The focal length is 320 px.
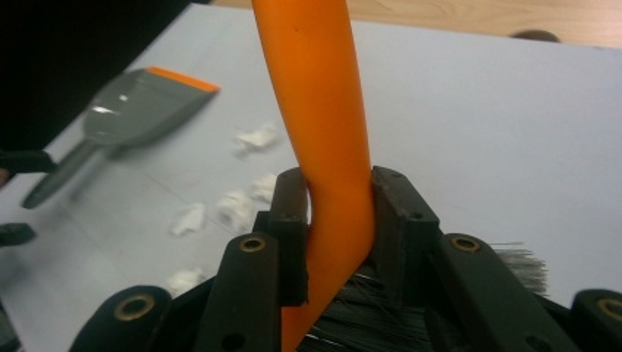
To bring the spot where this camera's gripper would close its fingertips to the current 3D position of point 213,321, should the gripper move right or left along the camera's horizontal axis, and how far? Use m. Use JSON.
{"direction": "left", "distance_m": 0.024}

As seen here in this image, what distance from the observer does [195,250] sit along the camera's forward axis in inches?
12.01

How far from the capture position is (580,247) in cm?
20.5

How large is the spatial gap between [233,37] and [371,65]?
23.7cm

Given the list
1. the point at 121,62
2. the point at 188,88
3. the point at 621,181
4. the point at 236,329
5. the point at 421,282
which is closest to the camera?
the point at 236,329

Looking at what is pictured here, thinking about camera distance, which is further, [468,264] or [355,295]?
[355,295]

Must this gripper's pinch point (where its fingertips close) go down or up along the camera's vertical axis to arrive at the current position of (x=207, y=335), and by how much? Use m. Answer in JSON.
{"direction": "down", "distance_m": 0.018}

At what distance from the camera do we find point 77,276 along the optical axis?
33.9 cm

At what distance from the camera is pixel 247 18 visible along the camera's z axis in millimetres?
491

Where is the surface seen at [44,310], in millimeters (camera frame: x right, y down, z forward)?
(-276, 140, 329)

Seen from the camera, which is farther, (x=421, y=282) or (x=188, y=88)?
(x=188, y=88)

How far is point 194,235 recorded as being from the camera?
1.032ft

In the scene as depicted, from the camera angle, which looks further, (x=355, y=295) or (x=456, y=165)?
(x=456, y=165)

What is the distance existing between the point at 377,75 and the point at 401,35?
63 mm

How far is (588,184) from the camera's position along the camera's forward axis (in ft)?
0.729

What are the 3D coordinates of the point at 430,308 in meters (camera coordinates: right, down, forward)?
(0.029, 0.032, 0.076)

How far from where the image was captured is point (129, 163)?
0.406m

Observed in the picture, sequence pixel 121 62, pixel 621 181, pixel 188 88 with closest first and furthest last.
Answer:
pixel 621 181 < pixel 188 88 < pixel 121 62

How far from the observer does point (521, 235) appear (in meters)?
0.220

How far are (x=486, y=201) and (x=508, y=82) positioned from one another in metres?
0.121

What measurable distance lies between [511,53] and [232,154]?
0.296 metres

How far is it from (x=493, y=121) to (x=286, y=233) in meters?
0.260

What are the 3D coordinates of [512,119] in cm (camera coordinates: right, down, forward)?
(16.9, -4.7, 26.5)

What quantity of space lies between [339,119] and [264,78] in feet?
1.110

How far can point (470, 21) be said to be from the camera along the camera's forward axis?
36.3cm

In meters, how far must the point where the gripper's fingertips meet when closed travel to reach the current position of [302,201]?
0.029

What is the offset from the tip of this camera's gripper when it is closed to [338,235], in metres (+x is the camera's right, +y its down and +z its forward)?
(0.000, 0.012, -0.016)
